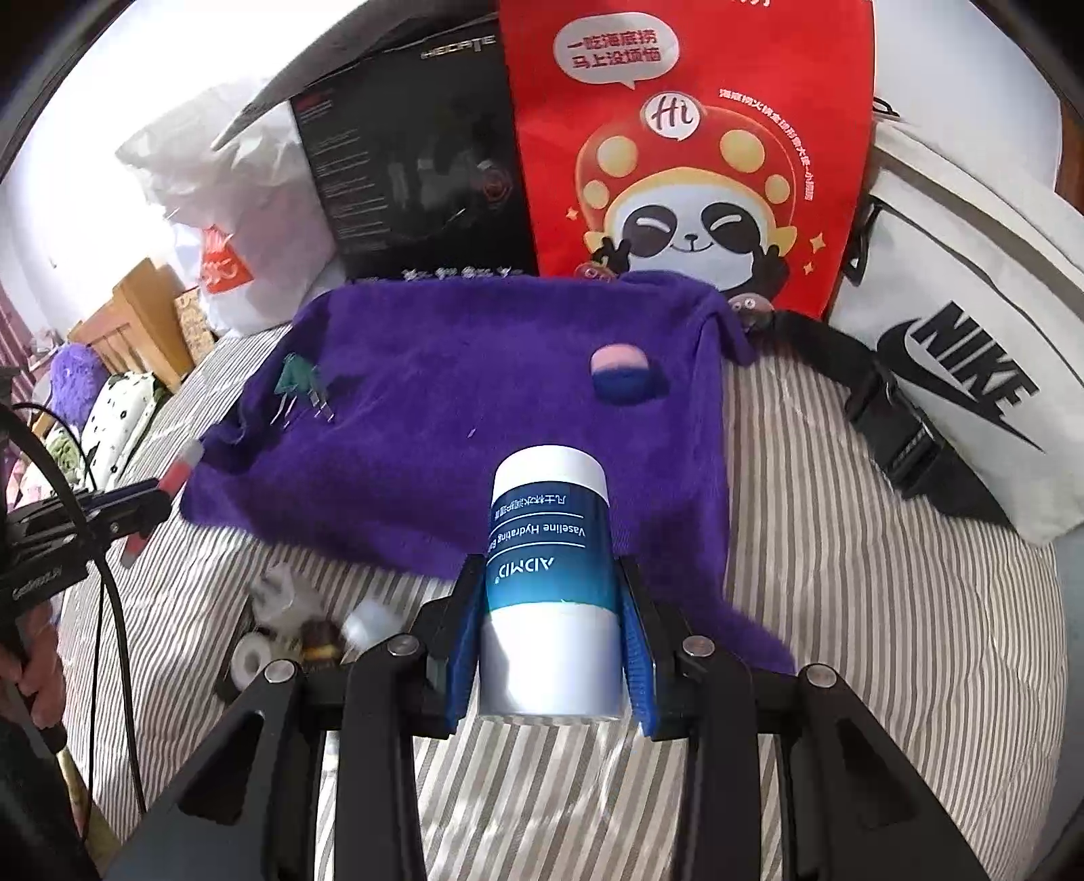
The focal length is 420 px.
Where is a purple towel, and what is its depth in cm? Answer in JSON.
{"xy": [475, 380], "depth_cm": 26.7}
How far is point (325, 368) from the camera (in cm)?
30.4
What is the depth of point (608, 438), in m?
0.227
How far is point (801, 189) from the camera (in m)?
0.185
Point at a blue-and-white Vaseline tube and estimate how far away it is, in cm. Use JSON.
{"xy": [551, 543], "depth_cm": 9.8}
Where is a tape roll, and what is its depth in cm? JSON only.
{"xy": [255, 654], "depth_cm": 14.6}
